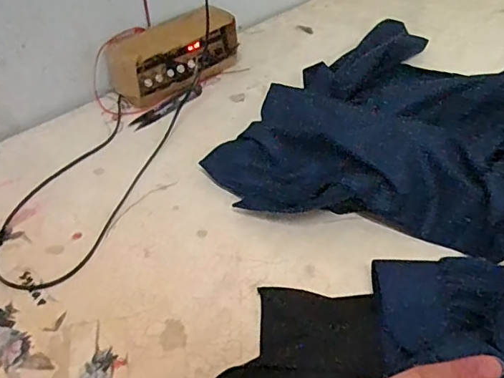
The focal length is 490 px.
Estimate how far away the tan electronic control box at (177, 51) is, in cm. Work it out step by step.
Edges: (110, 85), (237, 26)
Actual size ≈ 20.1 cm
Size in pixels = √((237 - 110)² + (85 - 26)²) = 140 px
Distance = focal length × actual size / size in pixels = 490 × 20.1 / 140 = 70.3 cm
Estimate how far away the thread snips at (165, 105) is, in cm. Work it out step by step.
Edges: (131, 126), (202, 87)
Actual size ≈ 11.0 cm
Size in pixels = √((202 - 131)² + (126 - 87)²) = 81 px
Distance = focal length × actual size / size in pixels = 490 × 11.0 / 81 = 66.5 cm
